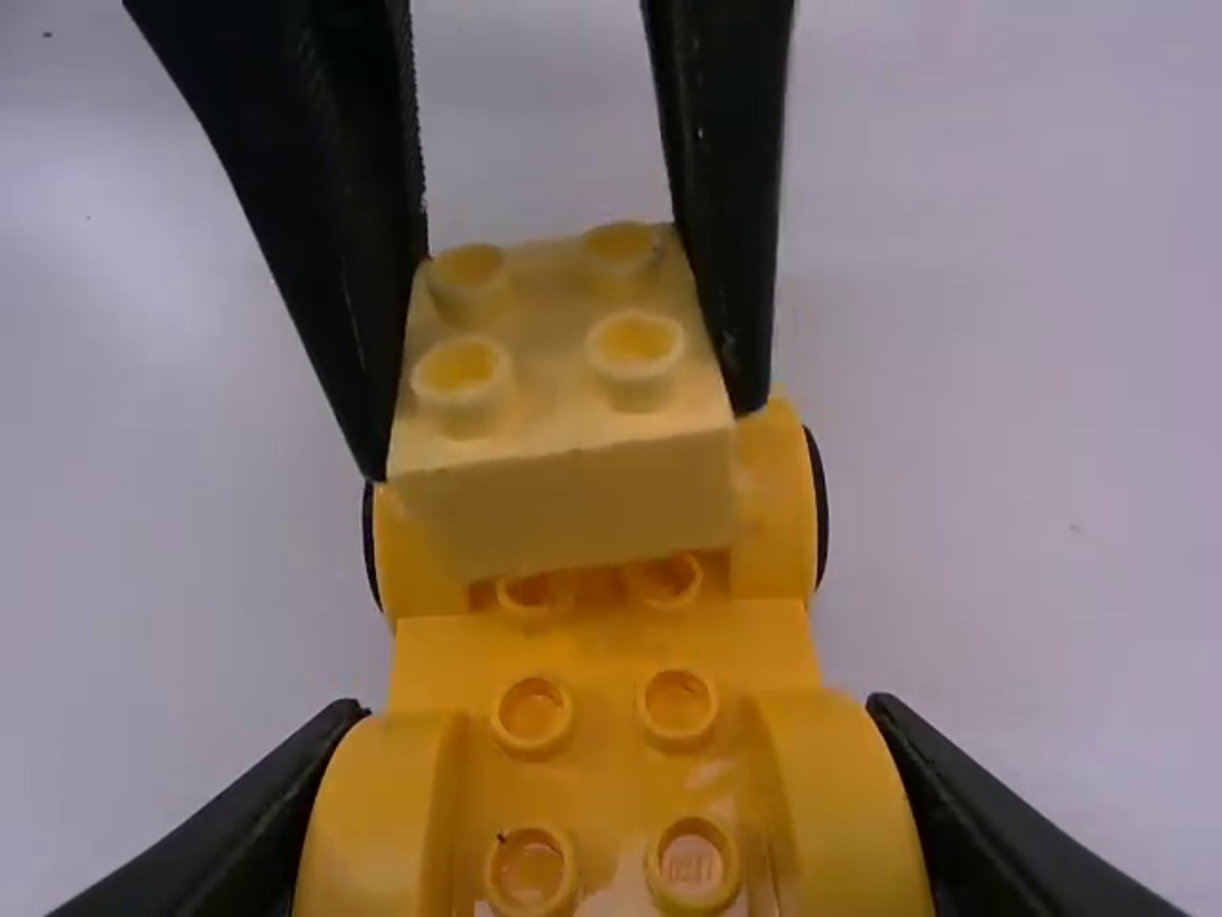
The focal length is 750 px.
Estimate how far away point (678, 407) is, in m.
0.072
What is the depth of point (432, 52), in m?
0.246
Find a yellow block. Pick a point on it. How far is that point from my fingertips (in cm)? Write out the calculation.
Where the fingertips would meet: pixel (618, 742), depth ≈ 9.5 cm
Yellow block: pixel (562, 438), depth ≈ 7.2 cm
Ahead = object depth − fingertip depth = 7.2 − 9.5 = -2.3 cm
Right of the fingertips ≈ -0.6 cm
Down from the fingertips ≈ -3.8 cm
Distance = √(ahead² + right² + down²) = √((-2.3)² + (-0.6)² + (-3.8)²) = 4.5 cm
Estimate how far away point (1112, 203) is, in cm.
18.2
